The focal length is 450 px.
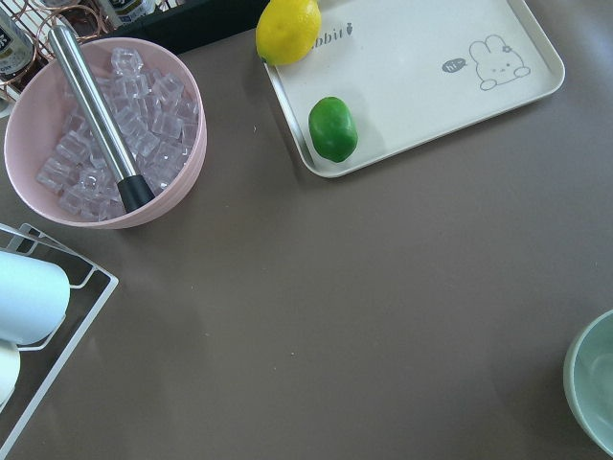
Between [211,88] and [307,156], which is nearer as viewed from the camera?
[307,156]

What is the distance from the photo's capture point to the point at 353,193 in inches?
19.07

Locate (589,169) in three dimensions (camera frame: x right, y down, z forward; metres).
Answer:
(0.298, -0.067, 0.468)

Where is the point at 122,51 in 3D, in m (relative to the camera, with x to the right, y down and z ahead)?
(-0.196, -0.193, 0.472)

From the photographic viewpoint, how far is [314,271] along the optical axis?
466 mm

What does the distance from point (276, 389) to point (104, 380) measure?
178 mm

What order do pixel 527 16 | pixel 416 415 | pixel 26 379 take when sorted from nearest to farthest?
pixel 416 415 → pixel 26 379 → pixel 527 16

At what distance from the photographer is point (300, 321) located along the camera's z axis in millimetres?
455

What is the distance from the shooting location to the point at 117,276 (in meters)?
0.485

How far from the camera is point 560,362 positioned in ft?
1.387

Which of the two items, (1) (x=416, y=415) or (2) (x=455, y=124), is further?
(2) (x=455, y=124)

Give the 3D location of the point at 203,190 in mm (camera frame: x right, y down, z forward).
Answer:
(-116, -48, 502)

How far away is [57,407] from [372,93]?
477mm

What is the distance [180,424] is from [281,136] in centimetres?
32.2

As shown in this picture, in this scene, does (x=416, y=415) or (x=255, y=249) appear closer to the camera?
(x=416, y=415)

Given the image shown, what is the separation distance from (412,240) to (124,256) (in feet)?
1.023

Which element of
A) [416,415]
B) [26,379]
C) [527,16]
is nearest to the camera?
[416,415]

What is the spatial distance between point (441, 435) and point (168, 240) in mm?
340

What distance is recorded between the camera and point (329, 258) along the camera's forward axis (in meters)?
0.469

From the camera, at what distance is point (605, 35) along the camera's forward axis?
1.659 ft

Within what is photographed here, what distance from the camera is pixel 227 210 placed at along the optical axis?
1.618 feet

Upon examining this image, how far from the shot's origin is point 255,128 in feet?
1.692

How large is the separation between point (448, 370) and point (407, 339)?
0.155 feet
